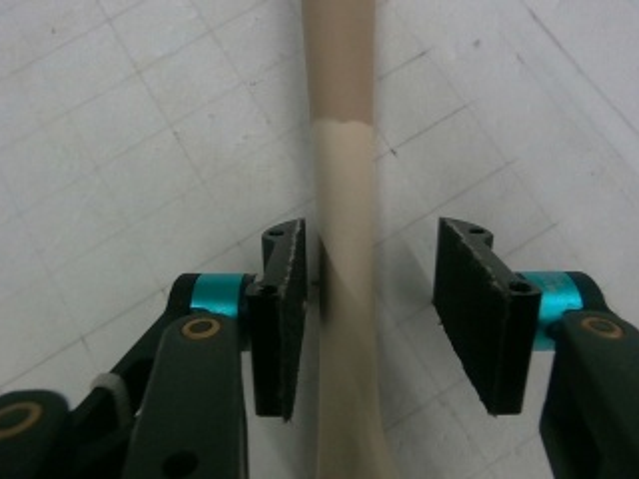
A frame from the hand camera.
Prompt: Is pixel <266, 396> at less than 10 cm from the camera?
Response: yes

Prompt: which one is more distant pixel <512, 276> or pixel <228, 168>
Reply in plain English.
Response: Pixel <228, 168>, it's more distant.

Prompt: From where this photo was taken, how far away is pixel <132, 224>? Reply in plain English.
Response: Close to 11.7 cm.

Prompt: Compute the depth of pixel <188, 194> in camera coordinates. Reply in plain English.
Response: I'd say 11.8 cm.

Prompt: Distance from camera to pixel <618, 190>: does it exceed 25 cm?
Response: no

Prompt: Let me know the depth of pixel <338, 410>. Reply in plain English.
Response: 9.2 cm from the camera.

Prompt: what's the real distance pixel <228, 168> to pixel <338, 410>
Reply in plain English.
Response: approx 6.8 cm

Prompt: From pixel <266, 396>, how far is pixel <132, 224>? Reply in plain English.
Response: Just about 6.9 cm.

